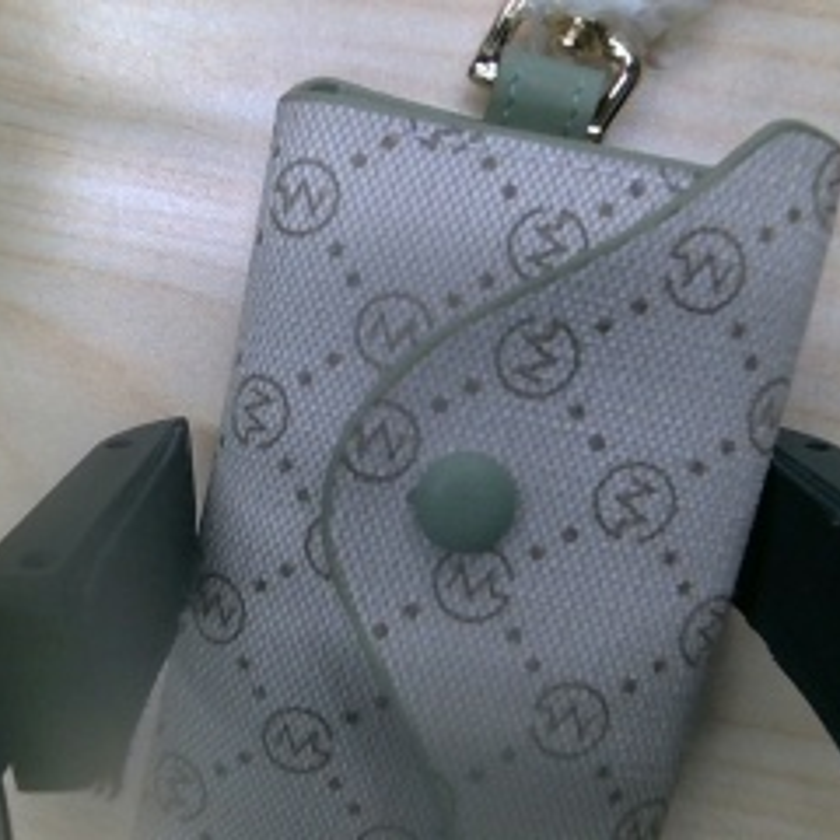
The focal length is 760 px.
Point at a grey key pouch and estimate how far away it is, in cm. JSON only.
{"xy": [470, 509], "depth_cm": 7.5}
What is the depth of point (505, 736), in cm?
8.0
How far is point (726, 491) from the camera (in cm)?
7.8
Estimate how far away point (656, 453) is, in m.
0.08
